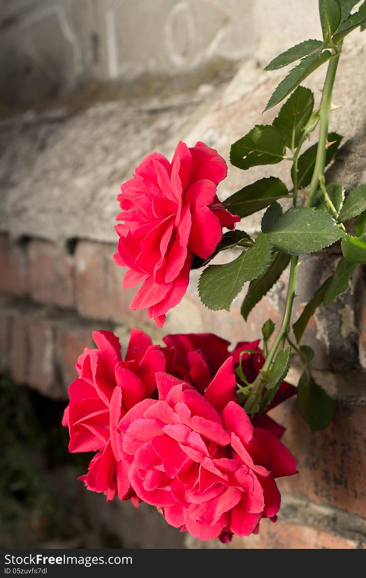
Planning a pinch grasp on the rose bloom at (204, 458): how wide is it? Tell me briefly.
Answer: It's about 7.9 cm across.
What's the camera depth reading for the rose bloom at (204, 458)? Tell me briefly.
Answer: Roughly 38.9 cm from the viewpoint.
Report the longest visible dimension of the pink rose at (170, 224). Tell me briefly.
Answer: Looks like 8.4 cm.
